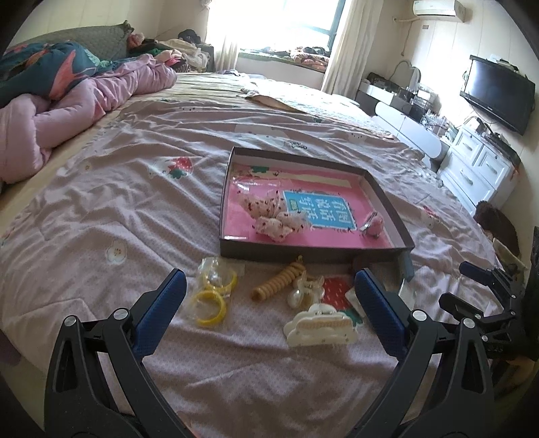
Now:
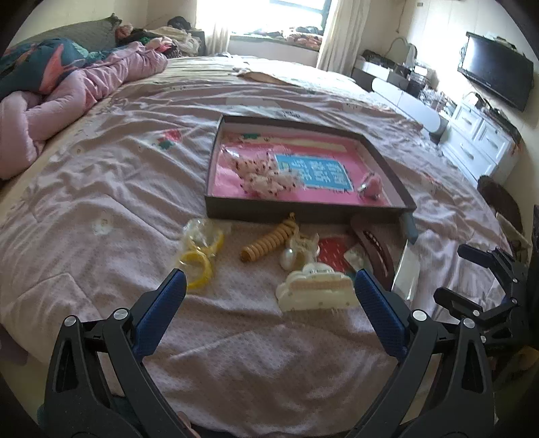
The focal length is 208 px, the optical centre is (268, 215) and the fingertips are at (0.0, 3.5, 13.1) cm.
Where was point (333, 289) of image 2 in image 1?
[334, 327]
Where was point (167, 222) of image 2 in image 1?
[181, 258]
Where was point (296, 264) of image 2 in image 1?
[302, 303]
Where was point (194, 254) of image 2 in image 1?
[210, 294]
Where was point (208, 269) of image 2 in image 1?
[223, 308]
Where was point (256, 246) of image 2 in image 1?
[267, 287]
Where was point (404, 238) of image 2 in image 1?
[401, 277]
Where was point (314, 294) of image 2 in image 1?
[318, 332]
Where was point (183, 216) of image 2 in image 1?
[197, 253]
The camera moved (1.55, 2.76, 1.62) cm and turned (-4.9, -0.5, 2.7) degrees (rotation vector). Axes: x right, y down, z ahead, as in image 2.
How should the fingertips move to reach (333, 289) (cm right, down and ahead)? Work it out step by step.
Match in image 1: (334, 327)
Lens distortion: too large to triangulate
Estimated depth ≈ 16.6 cm
Right of the camera ≈ 5.5 cm
Down from the camera ≈ 6.4 cm
From the fingertips = (right, down, depth) - fingertips = (5.5, 6.4, 16.6) - (0.0, 3.5, 13.1) = (5.5, 2.9, 3.5) cm
If I closed now, would that point be between the fingertips? no
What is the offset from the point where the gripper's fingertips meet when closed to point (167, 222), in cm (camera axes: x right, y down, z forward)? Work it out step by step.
Match in image 1: (181, 258)
Lens distortion: too large to triangulate
Estimated depth ≈ 21.3 cm
Right of the camera ≈ -11.4 cm
Down from the camera ≈ 0.8 cm
From the fingertips = (right, down, depth) - fingertips = (-11.4, 0.8, 21.3) - (0.0, 3.5, 13.1) = (-11.4, -2.7, 8.2) cm
If I closed now, would that point be between the fingertips? no
